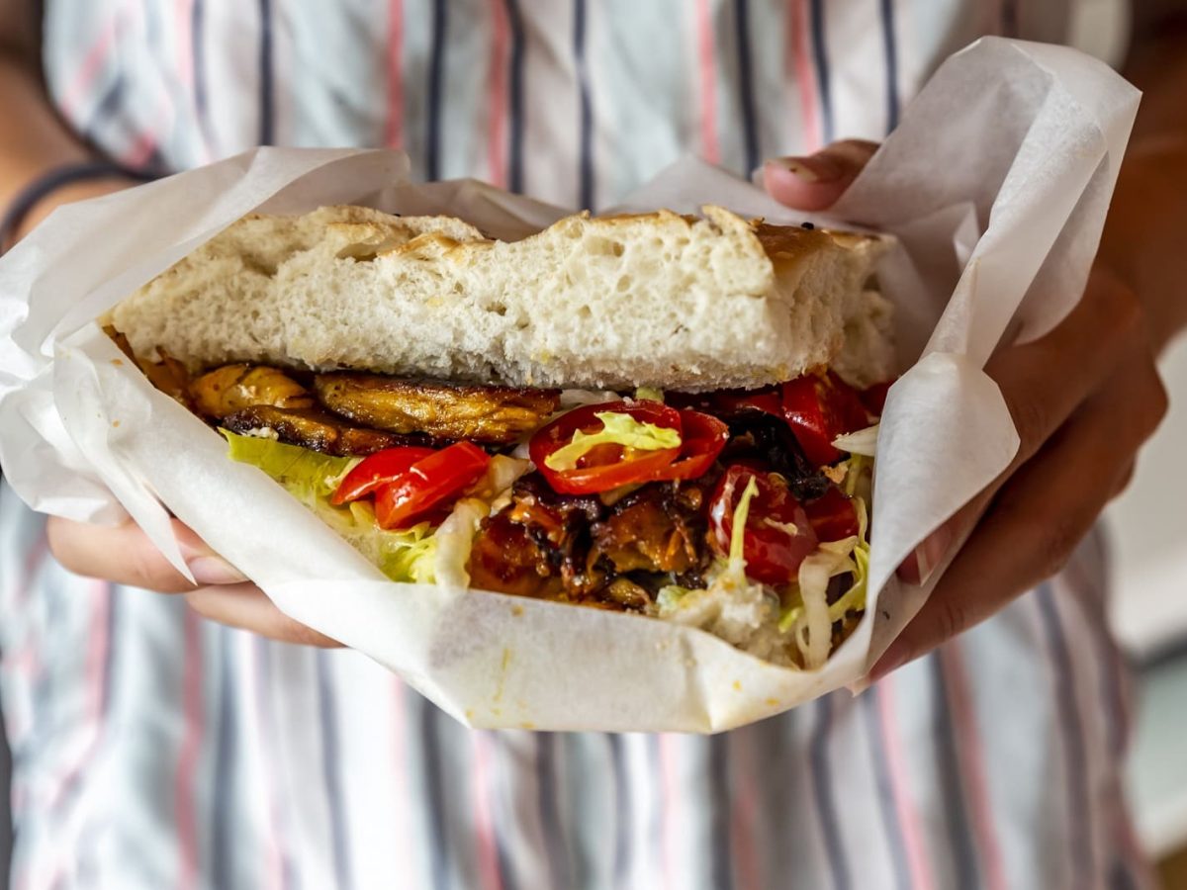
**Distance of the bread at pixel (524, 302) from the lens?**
27.3 centimeters

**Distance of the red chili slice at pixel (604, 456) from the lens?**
26.9 centimeters

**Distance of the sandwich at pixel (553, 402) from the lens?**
28.2 centimeters

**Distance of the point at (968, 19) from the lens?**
37.6 centimeters

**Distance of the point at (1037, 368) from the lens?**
30.3 centimeters

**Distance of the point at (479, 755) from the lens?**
37.8 centimeters

